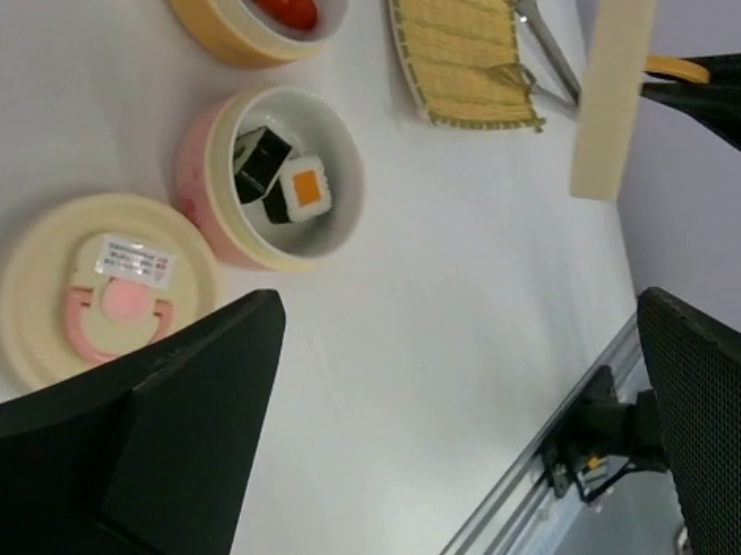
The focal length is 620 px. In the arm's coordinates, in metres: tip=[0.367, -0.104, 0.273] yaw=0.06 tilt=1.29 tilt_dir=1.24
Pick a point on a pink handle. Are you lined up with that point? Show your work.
Pink handle: at (76, 298)
Going straight down, the gripper lands at: (59, 333)
Offset right in the image ≈ 0.005 m
Offset up in the image ≈ 0.018 m
Image right, in the arm's axes = (cos(yaw), sin(yaw)) = (cos(0.06), sin(0.06)) = (0.998, 0.060)
Image up, in the arm's axes = (-sin(yaw), cos(yaw)) = (-0.060, 0.998)
Move = offset right × image right + offset up × image up = 0.005 × (0.998, 0.060) + 0.018 × (-0.060, 0.998) = (0.004, 0.018) m
Goal = tip + move = (0.367, -0.104) + (0.004, 0.018) = (0.371, -0.086) m
Distance to move = √(0.004² + 0.018²) = 0.018 m
Lined up (within 0.02 m)? 0.018 < 0.02, so yes
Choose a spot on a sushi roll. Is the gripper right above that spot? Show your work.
Sushi roll: at (262, 152)
Going straight down, the gripper lands at: (59, 333)
Offset right in the image ≈ 0.078 m
Offset up in the image ≈ 0.105 m
Image right, in the arm's axes = (cos(yaw), sin(yaw)) = (cos(0.06), sin(0.06)) = (0.998, 0.060)
Image up, in the arm's axes = (-sin(yaw), cos(yaw)) = (-0.060, 0.998)
Move = offset right × image right + offset up × image up = 0.078 × (0.998, 0.060) + 0.105 × (-0.060, 0.998) = (0.072, 0.109) m
Goal = tip + move = (0.367, -0.104) + (0.072, 0.109) = (0.439, 0.005) m
Distance to move = √(0.072² + 0.109²) = 0.131 m
Lined up (within 0.02 m)? 0.131 ≥ 0.02, so no
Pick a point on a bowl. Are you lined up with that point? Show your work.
Bowl: at (210, 3)
Going straight down, the gripper lands at: (59, 333)
Offset right in the image ≈ 0.043 m
Offset up in the image ≈ 0.187 m
Image right, in the arm's axes = (cos(yaw), sin(yaw)) = (cos(0.06), sin(0.06)) = (0.998, 0.060)
Image up, in the arm's axes = (-sin(yaw), cos(yaw)) = (-0.060, 0.998)
Move = offset right × image right + offset up × image up = 0.043 × (0.998, 0.060) + 0.187 × (-0.060, 0.998) = (0.032, 0.189) m
Goal = tip + move = (0.367, -0.104) + (0.032, 0.189) = (0.399, 0.085) m
Distance to move = √(0.032² + 0.189²) = 0.192 m
Lined up (within 0.02 m)? 0.192 ≥ 0.02, so no
